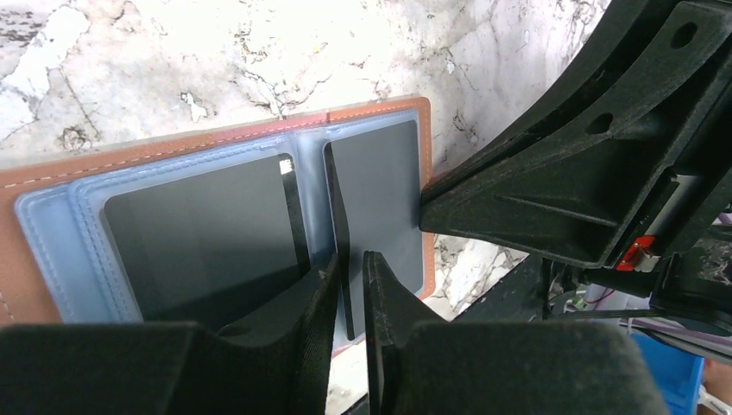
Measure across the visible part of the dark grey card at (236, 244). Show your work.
Real span ≈ 5.6 cm
Endpoints: (126, 272), (303, 228)
Apparent span = √((303 − 126)² + (272 − 228)²) = 182 px
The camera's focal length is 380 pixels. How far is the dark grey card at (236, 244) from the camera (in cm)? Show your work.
Distance from the camera = focal length × real span ÷ apparent span = 380 × 5.6 ÷ 182 = 11.7 cm
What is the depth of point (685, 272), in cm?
30.9
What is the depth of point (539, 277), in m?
0.331
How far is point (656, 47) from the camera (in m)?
0.120
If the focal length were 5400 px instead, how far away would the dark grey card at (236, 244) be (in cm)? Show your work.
Distance from the camera = focal length × real span ÷ apparent span = 5400 × 5.6 ÷ 182 = 166.2 cm
